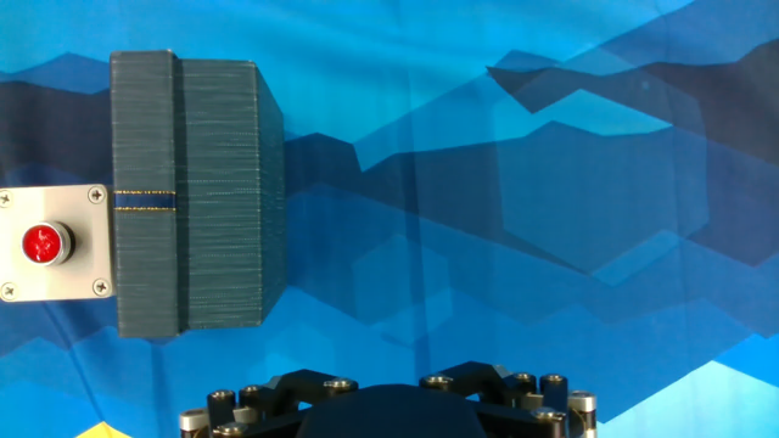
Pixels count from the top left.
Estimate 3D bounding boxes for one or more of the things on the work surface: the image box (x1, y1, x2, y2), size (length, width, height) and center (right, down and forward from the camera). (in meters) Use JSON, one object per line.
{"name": "dark gray box", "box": [112, 52, 286, 337], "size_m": [0.144, 0.074, 0.149], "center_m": [-0.105, -0.014, 0.361]}

